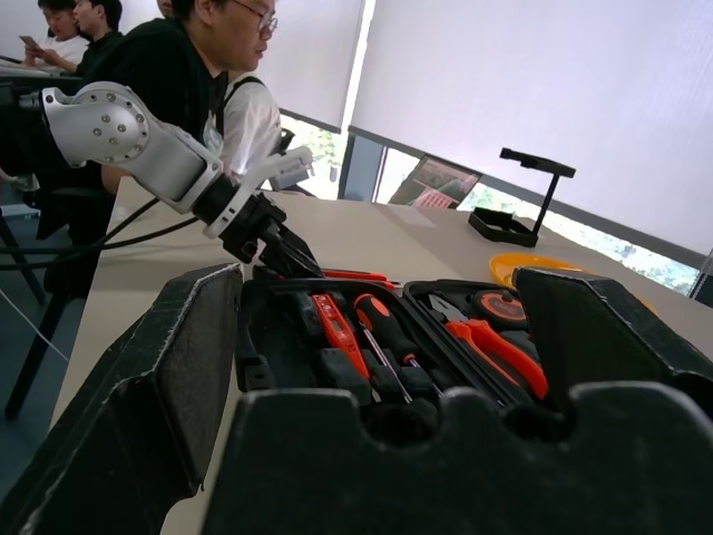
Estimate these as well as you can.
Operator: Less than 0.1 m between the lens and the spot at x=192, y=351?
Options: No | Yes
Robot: Yes
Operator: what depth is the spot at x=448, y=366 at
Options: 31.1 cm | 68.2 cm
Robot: 31.1 cm
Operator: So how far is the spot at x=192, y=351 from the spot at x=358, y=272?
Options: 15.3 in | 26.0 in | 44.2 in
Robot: 15.3 in
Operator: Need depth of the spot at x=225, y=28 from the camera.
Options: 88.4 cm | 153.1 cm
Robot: 88.4 cm
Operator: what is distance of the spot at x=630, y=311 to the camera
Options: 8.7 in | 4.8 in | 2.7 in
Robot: 2.7 in
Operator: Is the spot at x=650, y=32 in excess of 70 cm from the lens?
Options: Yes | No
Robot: Yes
